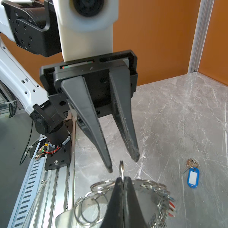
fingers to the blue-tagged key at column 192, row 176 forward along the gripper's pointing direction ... 14.3 centimetres
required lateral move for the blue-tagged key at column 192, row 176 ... Right
